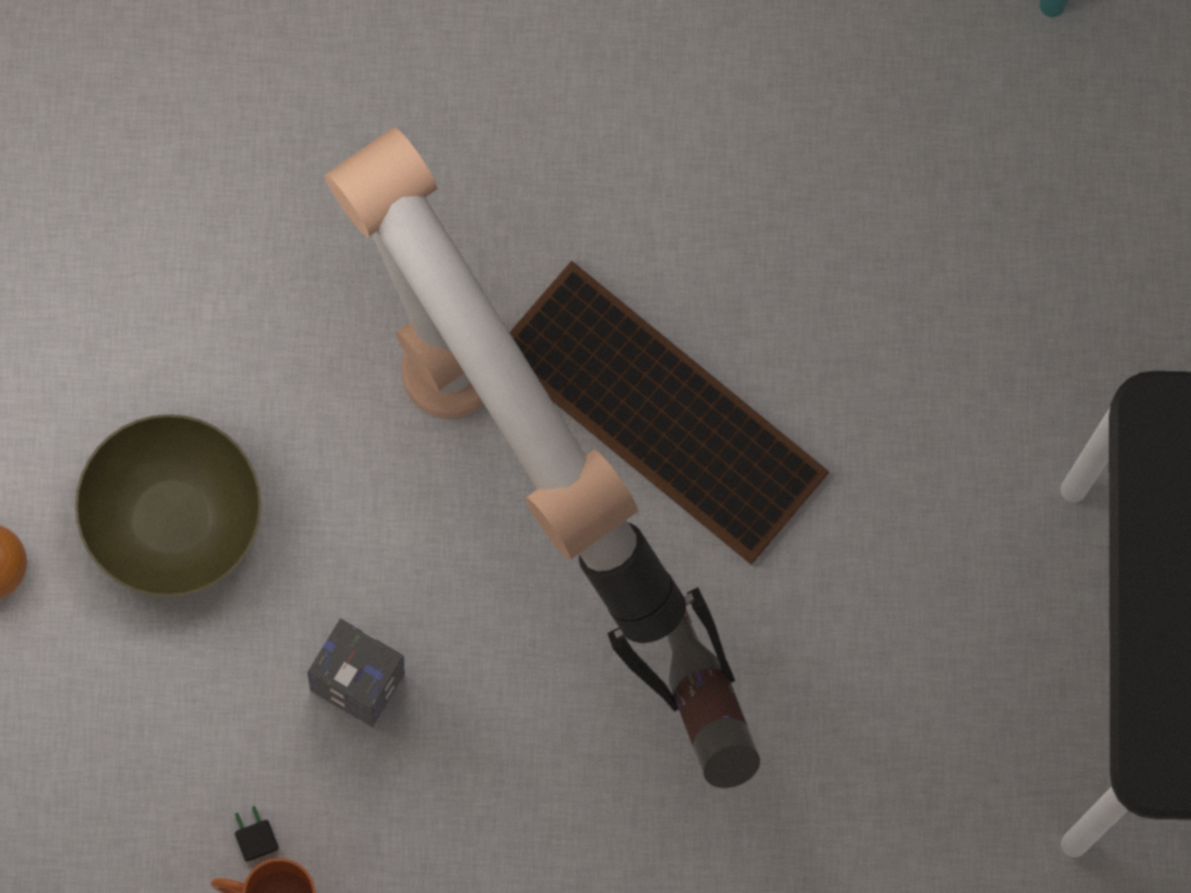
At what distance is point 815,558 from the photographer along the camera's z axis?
5.33m

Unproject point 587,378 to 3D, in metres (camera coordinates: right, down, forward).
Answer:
(-0.009, -0.072, 5.341)

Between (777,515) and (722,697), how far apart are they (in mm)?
276

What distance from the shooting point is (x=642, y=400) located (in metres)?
5.34

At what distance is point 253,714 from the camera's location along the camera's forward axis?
5.27 metres

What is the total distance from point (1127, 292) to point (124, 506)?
1.10 metres

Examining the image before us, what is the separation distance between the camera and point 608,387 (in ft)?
17.52

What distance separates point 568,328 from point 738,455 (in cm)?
22.8

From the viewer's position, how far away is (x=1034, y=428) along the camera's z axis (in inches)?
211.15

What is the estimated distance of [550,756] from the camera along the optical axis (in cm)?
527.5

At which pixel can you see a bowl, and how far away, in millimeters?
(168, 505), 5313 millimeters

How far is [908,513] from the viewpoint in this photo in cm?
534.0

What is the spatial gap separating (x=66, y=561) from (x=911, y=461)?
903 mm

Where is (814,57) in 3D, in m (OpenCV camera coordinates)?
(0.237, -0.422, 5.439)

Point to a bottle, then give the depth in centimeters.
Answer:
(710, 710), 510.6 centimeters

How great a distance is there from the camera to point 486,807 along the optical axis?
17.265 feet
